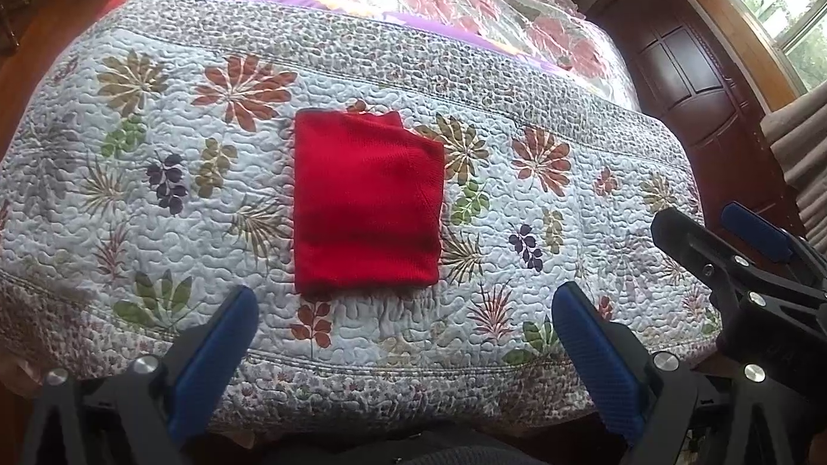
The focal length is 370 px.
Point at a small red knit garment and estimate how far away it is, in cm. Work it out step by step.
Pixel: (370, 182)
Edges: (294, 202), (441, 205)
Size in the image = sqrt((441 - 294)**2 + (205 - 202)**2) = 147 px
Real size ~ 22.7 cm
Depth = focal length * real size / size in the image = 370 * 22.7 / 147 = 57.1 cm
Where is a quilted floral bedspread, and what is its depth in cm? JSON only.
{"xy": [142, 193], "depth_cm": 40.7}
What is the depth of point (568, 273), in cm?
61.8
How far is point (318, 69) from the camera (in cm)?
61.9
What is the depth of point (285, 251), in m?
0.47
